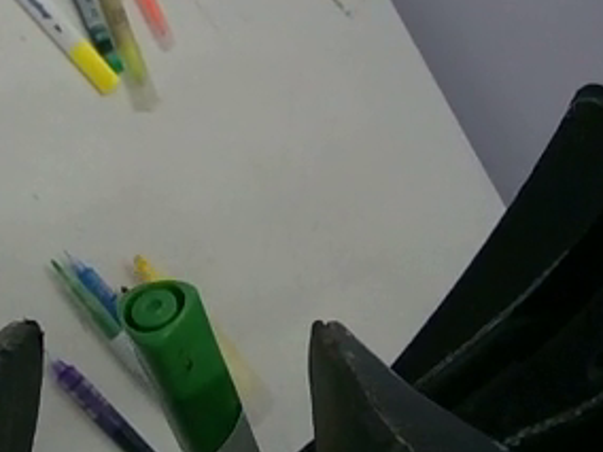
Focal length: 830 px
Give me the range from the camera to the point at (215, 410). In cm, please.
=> 13.0 cm
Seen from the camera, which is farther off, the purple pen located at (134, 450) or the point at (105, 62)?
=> The point at (105, 62)
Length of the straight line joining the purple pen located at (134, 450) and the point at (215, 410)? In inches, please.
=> 10.0 in
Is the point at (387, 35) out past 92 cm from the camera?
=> No
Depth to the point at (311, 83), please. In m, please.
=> 0.604 m
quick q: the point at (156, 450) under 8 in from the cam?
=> No
